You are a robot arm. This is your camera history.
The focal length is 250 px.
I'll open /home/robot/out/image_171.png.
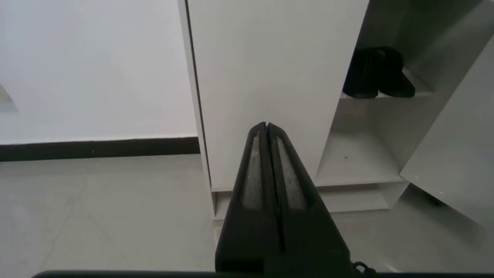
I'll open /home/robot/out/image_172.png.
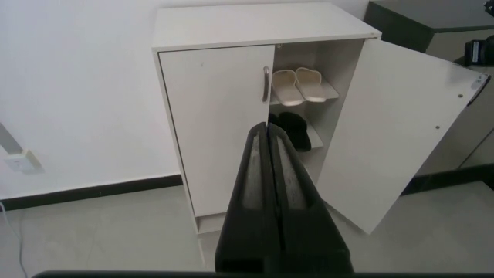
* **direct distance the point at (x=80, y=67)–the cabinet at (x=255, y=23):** 0.624 metres
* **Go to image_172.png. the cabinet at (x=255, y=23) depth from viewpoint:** 0.687 metres
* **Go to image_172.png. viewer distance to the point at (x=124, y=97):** 0.962 metres
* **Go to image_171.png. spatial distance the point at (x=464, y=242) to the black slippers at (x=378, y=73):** 0.600 metres
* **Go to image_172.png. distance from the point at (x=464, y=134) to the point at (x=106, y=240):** 1.675 metres
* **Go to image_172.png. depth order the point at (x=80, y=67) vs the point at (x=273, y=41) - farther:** the point at (x=80, y=67)
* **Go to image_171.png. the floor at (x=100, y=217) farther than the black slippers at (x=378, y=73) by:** 0.147 metres
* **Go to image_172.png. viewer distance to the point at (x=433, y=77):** 0.632 metres
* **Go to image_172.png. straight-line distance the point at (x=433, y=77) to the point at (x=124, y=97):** 0.994 metres
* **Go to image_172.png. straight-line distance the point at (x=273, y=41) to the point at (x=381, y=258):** 1.110 metres
